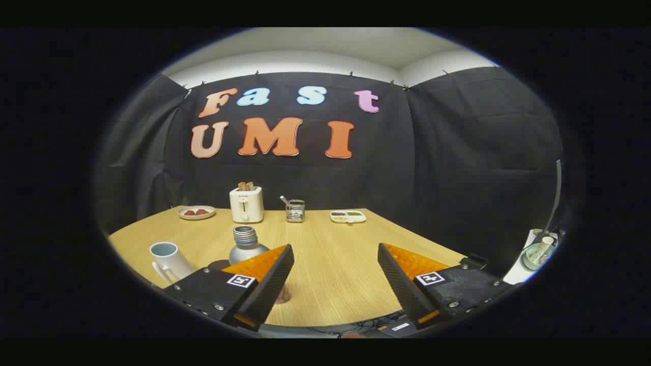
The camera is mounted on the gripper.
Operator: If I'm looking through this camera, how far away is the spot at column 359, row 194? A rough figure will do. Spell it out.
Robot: one hundred centimetres
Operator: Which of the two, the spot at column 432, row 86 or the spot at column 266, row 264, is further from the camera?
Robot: the spot at column 432, row 86
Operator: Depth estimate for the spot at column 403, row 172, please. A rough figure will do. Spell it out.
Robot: one hundred three centimetres
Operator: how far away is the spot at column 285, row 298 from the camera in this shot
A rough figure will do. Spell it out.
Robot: twenty-three centimetres
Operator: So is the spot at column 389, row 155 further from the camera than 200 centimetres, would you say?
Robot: nope
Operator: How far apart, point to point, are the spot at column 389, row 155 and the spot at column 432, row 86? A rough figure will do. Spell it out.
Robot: seventy-two centimetres
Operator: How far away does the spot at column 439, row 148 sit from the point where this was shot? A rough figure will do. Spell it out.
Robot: eighty-four centimetres
